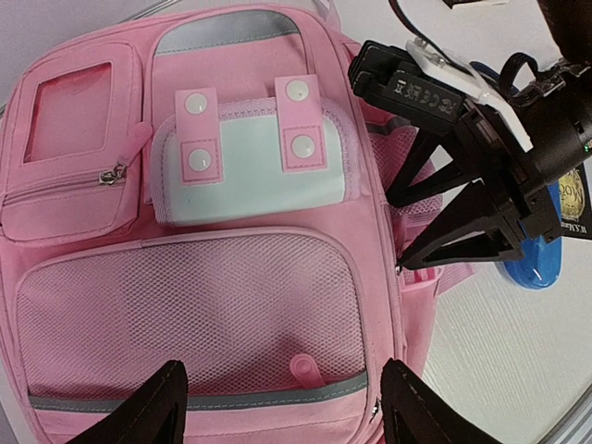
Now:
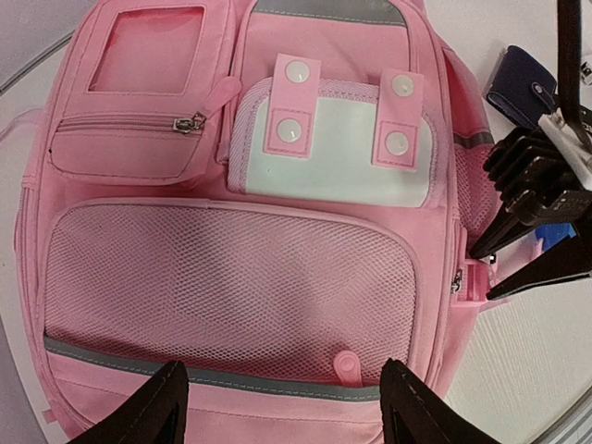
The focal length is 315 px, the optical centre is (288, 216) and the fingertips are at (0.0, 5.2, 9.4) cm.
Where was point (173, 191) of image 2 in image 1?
[112, 239]
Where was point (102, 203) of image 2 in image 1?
[52, 263]
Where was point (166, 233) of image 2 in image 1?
[110, 278]
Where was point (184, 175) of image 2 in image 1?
[117, 222]
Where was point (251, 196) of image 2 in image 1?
[179, 228]
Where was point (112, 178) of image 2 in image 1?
[57, 239]
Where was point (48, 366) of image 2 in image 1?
[38, 423]
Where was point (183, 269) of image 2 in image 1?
[132, 310]
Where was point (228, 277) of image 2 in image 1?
[173, 307]
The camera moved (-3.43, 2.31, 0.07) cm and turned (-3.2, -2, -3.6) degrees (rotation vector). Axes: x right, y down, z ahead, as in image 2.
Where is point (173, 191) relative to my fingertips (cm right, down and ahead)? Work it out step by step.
Match in image 1: (112, 239)
Lens distortion: too large to triangulate
Depth ≈ 16.5 cm
Right of the camera ≈ -6.3 cm
Down from the camera ≈ -1.3 cm
From the fingertips = (right, down, depth) - fingertips = (-6.3, -1.3, 16.5) - (0.0, 5.2, 9.4) = (-6.3, -6.5, 7.1) cm
Would closing now pinch that exact spot? no
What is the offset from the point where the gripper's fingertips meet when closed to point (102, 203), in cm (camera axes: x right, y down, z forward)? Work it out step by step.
Match in image 1: (52, 263)
Lens distortion: too large to triangulate
Depth ≈ 15.8 cm
Right of the camera ≈ -10.6 cm
Down from the camera ≈ -0.7 cm
From the fingertips = (right, down, depth) - fingertips = (-10.6, -0.7, 15.8) - (0.0, 5.2, 9.4) = (-10.6, -5.9, 6.4) cm
Would closing now pinch that exact spot? no
